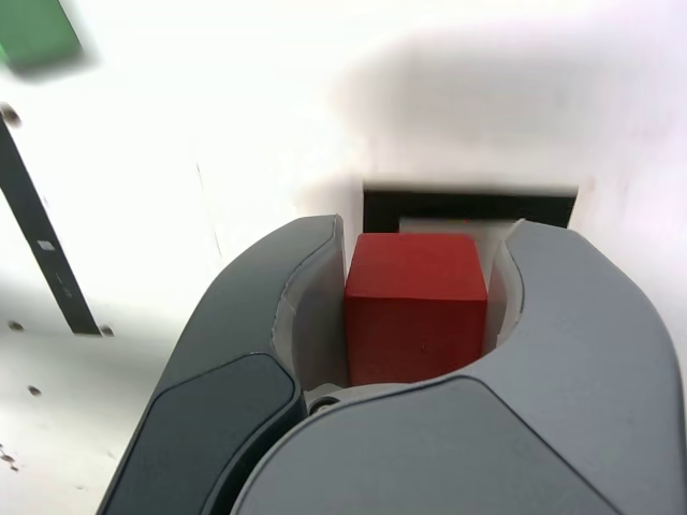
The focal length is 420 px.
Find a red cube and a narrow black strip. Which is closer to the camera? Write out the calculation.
Red cube: at (415, 292), depth ≈ 11.6 cm
Narrow black strip: at (384, 206), depth ≈ 20.2 cm
Depths: 11.6 < 20.2
Closer to the camera: red cube
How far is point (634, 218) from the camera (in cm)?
19.2
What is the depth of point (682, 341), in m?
0.226
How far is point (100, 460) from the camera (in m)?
0.356
